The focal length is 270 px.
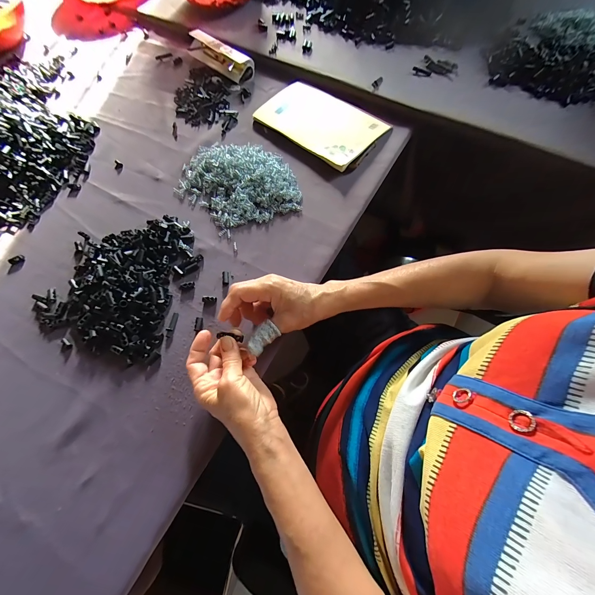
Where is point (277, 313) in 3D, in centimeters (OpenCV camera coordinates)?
(-2.2, 1.7, 29.8)

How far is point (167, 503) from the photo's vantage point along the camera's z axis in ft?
0.95

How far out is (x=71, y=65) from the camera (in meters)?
0.59

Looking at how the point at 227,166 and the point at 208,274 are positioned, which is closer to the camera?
the point at 208,274

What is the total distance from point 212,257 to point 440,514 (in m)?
0.37

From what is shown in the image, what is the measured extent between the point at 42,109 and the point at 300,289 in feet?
2.17

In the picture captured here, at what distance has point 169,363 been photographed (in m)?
0.34

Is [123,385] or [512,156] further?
[512,156]

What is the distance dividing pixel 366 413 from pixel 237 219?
320 millimetres

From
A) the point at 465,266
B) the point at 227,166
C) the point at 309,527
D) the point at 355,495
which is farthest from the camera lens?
the point at 227,166

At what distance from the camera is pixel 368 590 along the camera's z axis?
0.23m

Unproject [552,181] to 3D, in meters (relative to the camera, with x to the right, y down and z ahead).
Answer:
(0.409, -0.186, 0.432)

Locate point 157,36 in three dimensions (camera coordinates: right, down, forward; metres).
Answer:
(-0.320, -0.596, 0.616)

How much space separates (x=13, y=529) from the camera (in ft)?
0.94

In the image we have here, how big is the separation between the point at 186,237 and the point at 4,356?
0.932 feet

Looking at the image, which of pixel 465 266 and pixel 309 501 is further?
pixel 465 266

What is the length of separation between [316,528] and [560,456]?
7.65 inches

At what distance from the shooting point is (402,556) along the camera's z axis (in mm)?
222

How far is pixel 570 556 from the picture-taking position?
13.0 centimetres

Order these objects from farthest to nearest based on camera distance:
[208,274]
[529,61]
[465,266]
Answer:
[529,61], [208,274], [465,266]

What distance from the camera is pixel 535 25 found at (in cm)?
54.7

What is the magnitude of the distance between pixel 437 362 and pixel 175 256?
1.215ft

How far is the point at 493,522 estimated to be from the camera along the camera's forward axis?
0.498 feet
